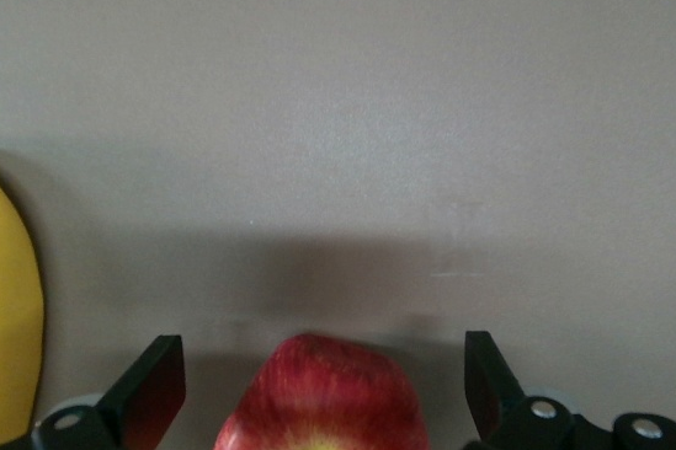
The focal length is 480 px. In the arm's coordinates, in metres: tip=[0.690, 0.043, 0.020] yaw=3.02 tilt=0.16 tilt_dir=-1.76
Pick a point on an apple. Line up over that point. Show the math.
Apple: pixel (323, 405)
Where the gripper would land: (327, 344)
Offset right in the image ≈ -0.001 m
Offset up in the image ≈ -0.012 m
Image right, in the arm's axes = (cos(yaw), sin(yaw)) = (cos(3.02), sin(3.02)) = (-0.993, 0.121)
Image up, in the arm's axes = (-sin(yaw), cos(yaw)) = (-0.121, -0.993)
Move = offset right × image right + offset up × image up = -0.001 × (-0.993, 0.121) + (-0.012) × (-0.121, -0.993) = (0.002, 0.012) m
New position = tip + move = (0.690, 0.043) + (0.002, 0.012) = (0.692, 0.055) m
Length of the move = √(0.002² + 0.012²) = 0.012 m
Already lined up (within 0.02 m)? 0.012 < 0.02, so yes
